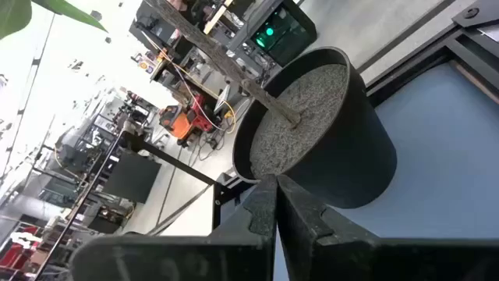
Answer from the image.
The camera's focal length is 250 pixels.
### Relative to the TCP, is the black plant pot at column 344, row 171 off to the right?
yes

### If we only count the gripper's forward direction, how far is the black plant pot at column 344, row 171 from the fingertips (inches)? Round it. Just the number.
3

